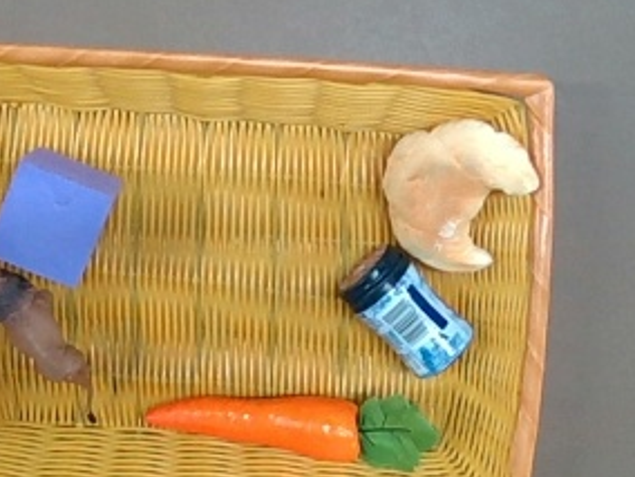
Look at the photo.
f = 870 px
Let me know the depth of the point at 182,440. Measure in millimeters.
That's 576 mm.

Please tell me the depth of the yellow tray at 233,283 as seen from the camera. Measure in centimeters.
It's 58 cm away.

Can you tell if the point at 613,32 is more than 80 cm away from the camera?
Nope.

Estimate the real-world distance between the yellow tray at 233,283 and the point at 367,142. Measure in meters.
Around 0.13 m.

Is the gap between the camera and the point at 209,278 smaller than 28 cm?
Nope.

